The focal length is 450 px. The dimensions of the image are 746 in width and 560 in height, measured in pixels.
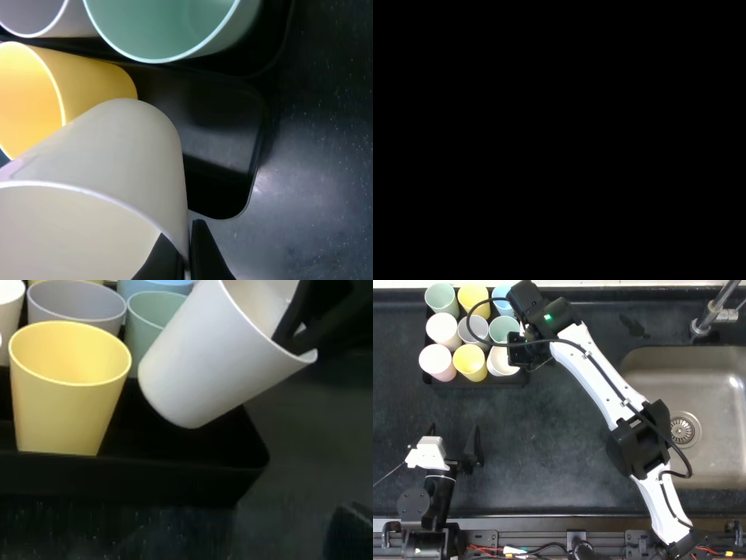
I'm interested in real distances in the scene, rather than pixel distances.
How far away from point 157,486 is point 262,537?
77 mm

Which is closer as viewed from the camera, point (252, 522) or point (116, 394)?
point (116, 394)

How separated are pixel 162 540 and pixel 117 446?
84 mm

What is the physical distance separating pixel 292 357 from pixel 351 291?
39 mm

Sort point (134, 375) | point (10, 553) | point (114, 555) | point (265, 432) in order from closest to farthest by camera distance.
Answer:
point (10, 553) → point (114, 555) → point (134, 375) → point (265, 432)

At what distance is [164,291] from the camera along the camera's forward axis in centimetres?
37.1

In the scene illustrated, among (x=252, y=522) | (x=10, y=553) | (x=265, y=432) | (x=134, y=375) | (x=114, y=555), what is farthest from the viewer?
(x=265, y=432)

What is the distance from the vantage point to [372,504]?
373 millimetres

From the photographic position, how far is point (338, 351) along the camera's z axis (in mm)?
247

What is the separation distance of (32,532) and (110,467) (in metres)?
0.059

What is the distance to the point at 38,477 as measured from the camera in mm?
260

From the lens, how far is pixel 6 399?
31.2 cm

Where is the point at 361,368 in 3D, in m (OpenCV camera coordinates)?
(0.198, -0.062, 0.576)

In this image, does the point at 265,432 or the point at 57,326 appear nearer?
the point at 57,326

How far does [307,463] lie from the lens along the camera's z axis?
15.45 inches

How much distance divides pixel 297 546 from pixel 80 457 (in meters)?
0.153

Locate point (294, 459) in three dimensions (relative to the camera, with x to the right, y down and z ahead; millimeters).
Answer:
(83, 30, 393)

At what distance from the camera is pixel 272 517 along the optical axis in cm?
32.9

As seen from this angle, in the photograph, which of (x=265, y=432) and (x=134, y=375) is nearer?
(x=134, y=375)

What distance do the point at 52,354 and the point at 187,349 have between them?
97 mm

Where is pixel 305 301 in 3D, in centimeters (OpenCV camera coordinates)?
(5.9, -6.1, 24.4)

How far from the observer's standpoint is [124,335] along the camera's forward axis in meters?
0.349

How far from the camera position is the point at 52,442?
0.262 metres
